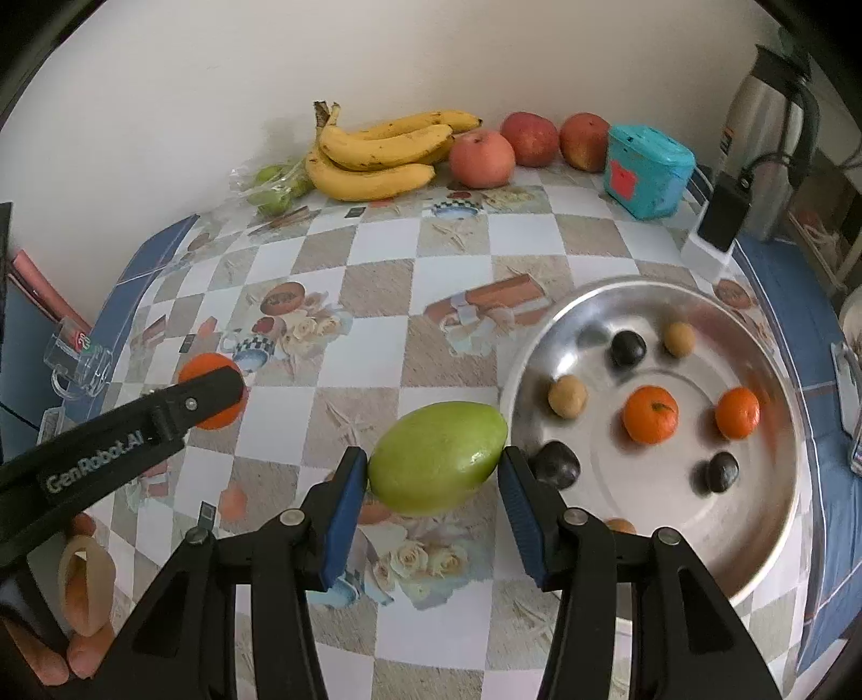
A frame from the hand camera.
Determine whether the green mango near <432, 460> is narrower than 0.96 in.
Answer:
No
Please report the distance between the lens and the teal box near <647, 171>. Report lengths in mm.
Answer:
221
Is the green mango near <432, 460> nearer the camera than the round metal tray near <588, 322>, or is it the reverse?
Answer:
green mango
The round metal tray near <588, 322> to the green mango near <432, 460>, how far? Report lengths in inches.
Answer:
6.4
